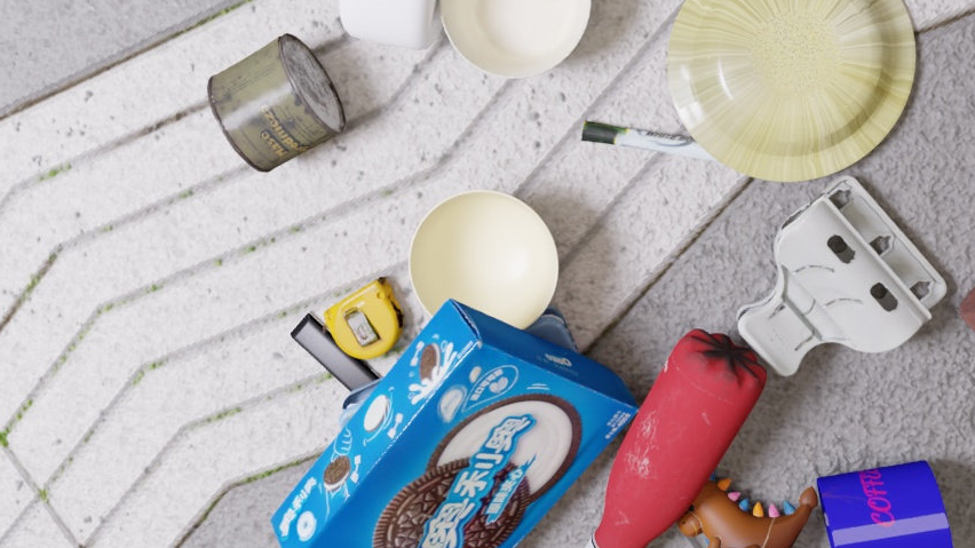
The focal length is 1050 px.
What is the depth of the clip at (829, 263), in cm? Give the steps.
Endpoints: (759, 356), (902, 230)
Physical size ≈ 14.6 cm
Size in the image = √((902 − 759)² + (356 − 230)²) = 191 px
Distance = focal length × physical size / size in the image = 1050 × 14.6 / 191 = 80.3 cm
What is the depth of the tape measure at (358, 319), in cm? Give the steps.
Endpoints: (334, 341), (399, 305)
Physical size ≈ 6.3 cm
Size in the image = √((399 − 334)² + (341 − 305)²) = 74 px
Distance = focal length × physical size / size in the image = 1050 × 6.3 / 74 = 89.4 cm
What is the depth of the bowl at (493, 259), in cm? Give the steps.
Endpoints: (408, 261), (559, 261)
Physical size ≈ 12.2 cm
Size in the image = 559 − 408 = 151 px
Distance = focal length × physical size / size in the image = 1050 × 12.2 / 151 = 84.8 cm
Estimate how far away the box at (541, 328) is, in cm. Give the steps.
Endpoints: (344, 401), (569, 328)
Physical size ≈ 19.6 cm
Size in the image = √((569 − 344)² + (401 − 328)²) = 237 px
Distance = focal length × physical size / size in the image = 1050 × 19.6 / 237 = 86.8 cm
